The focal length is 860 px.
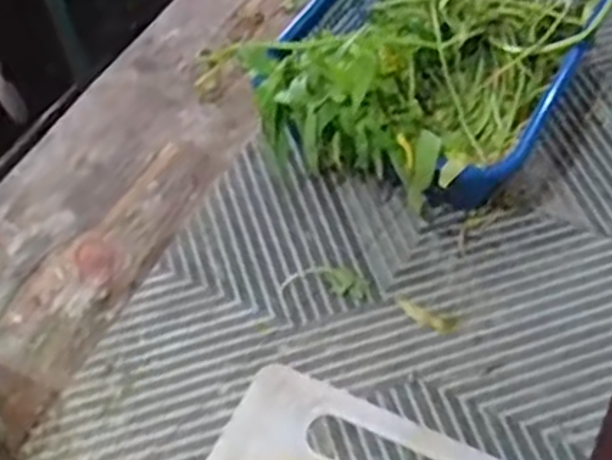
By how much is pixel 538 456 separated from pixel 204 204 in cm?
37.3

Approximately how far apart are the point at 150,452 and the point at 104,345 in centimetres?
10.9

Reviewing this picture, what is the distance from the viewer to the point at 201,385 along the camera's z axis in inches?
27.49

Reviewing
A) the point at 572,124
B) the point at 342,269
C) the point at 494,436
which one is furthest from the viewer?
the point at 572,124

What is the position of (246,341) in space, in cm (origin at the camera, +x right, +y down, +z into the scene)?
(-4.9, 9.3, 71.6)

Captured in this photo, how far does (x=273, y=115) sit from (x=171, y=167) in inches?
5.65

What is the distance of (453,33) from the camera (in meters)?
0.84

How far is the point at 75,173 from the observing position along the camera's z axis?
0.83 m

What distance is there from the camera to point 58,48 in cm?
180.0

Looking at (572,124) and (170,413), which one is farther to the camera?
(572,124)

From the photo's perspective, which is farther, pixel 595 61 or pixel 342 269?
pixel 595 61

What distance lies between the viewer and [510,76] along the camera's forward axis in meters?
0.82

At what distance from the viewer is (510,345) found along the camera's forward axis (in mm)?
696

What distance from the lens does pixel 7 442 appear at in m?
0.69

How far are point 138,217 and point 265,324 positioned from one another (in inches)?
6.94

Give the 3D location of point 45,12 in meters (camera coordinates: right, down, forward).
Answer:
(-0.525, -0.438, 1.746)

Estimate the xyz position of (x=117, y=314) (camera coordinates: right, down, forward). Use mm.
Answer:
(-165, 74, 754)

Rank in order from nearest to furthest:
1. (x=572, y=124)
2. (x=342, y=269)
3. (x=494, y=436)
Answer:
(x=494, y=436) → (x=342, y=269) → (x=572, y=124)

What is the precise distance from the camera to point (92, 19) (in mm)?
1762

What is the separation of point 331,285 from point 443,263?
0.10 metres

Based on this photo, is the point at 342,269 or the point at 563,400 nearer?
the point at 563,400

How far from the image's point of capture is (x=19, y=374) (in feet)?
2.37

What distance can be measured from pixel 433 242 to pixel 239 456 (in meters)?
0.25
